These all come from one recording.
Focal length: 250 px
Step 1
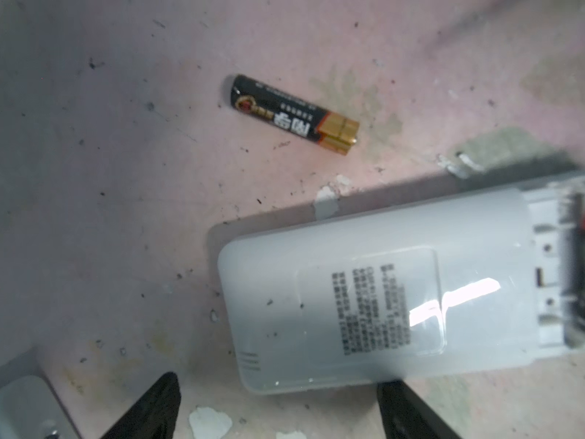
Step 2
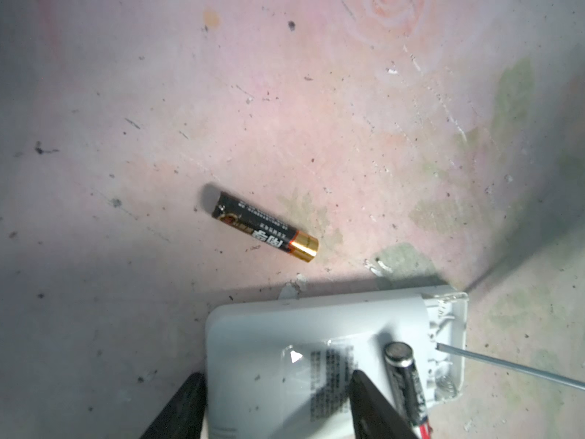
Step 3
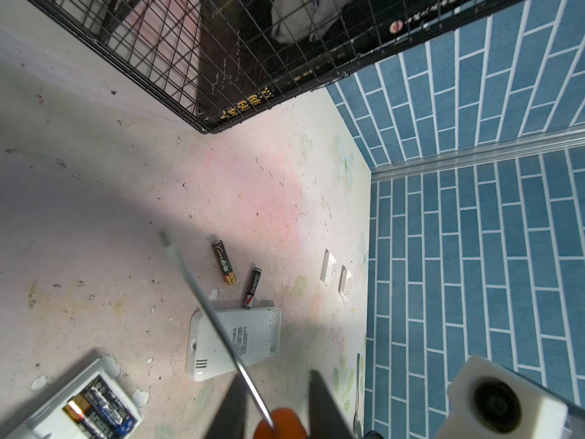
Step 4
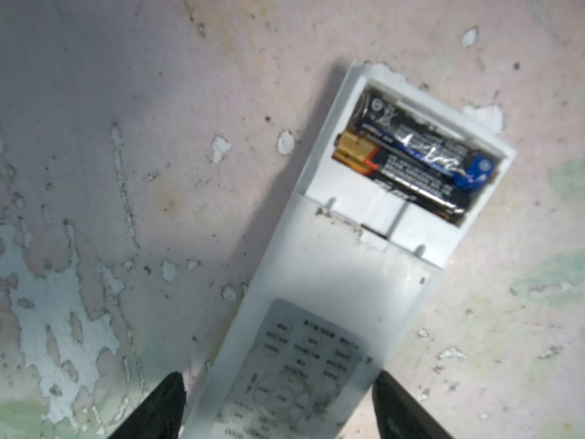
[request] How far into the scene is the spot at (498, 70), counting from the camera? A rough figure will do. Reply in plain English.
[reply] It's about 9 centimetres away.
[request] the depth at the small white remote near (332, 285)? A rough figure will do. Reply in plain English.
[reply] It's 8 centimetres away.
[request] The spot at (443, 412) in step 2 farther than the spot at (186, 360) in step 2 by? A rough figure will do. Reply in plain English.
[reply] The spot at (443, 412) in step 2 sits 5 centimetres further back.
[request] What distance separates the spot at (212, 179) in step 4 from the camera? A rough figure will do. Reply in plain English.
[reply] Maybe 9 centimetres.
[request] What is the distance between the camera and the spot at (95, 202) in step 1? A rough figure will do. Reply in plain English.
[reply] Depth: 9 centimetres.
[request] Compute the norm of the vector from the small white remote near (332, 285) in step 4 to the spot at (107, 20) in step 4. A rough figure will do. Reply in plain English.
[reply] About 11 centimetres apart.
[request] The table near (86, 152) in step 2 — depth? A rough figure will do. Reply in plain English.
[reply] Depth: 8 centimetres.
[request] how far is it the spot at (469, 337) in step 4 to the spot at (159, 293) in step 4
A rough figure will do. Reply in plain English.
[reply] Around 13 centimetres, point to point.
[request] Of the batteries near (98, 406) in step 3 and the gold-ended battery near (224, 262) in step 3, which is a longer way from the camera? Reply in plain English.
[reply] The gold-ended battery is further away.
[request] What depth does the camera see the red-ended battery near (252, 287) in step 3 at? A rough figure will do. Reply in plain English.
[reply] It's 27 centimetres away.
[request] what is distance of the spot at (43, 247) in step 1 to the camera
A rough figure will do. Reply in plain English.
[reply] Maybe 10 centimetres.
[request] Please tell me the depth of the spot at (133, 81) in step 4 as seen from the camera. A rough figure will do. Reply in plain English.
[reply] 8 centimetres or so.
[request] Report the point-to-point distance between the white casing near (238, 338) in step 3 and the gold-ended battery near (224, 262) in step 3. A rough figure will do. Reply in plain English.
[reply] Best guess: 7 centimetres.
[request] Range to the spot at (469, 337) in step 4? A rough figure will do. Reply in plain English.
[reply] Estimated at 10 centimetres.
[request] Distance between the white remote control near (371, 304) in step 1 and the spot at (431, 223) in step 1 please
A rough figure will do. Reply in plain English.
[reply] The distance is about 3 centimetres.
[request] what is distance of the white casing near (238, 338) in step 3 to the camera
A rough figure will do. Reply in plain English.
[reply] The camera is 23 centimetres from the white casing near (238, 338) in step 3.
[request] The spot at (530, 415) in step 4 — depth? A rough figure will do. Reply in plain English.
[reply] Roughly 11 centimetres from the viewpoint.
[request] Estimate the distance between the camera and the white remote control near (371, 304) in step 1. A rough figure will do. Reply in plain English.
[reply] That's 8 centimetres.
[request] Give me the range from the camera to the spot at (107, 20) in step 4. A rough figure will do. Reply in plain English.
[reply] I'd estimate 8 centimetres.
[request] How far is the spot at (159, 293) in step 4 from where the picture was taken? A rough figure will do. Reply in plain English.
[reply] The spot at (159, 293) in step 4 sits about 10 centimetres away.
